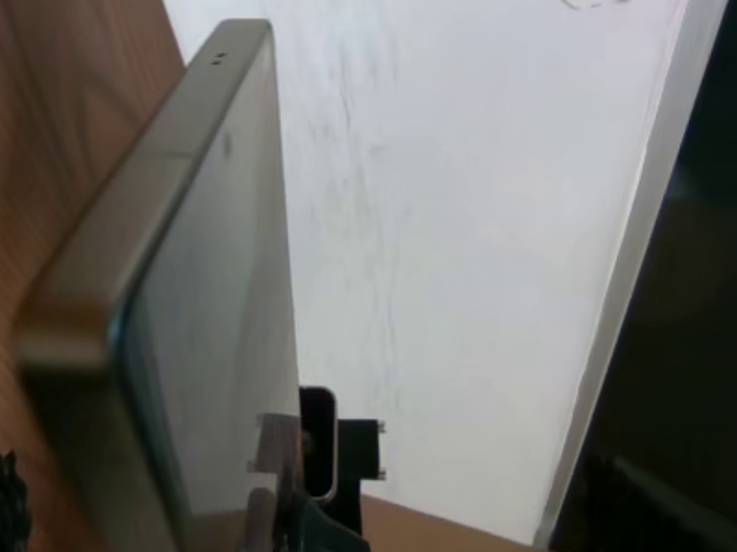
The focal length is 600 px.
Q: How far into the scene is the surface at column 638, row 215, counting from the camera?
(1) 63 inches
(2) 19 inches
(3) 10 inches
(4) 34 inches
A: (2)
Q: The surface at column 590, row 296 is how far from the camera?
(1) 36 inches
(2) 21 inches
(3) 61 inches
(4) 103 inches
A: (2)
Q: Quick one: depth of the surface at column 715, row 442?
(1) 18 inches
(2) 32 inches
(3) 58 inches
A: (2)
